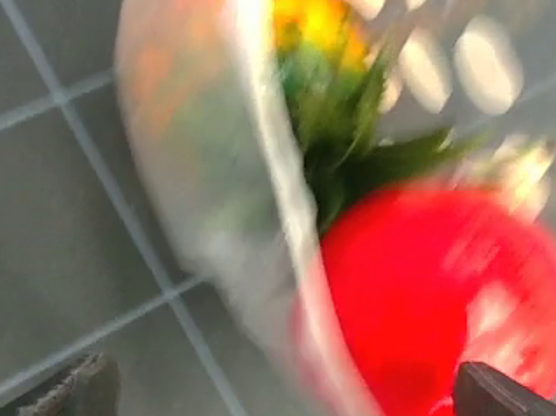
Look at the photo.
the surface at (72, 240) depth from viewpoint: 33.0cm
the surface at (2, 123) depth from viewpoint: 33.0cm
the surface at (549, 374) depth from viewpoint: 16.9cm
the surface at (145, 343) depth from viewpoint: 33.2cm
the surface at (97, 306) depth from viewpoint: 32.8cm
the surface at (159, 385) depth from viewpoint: 33.0cm
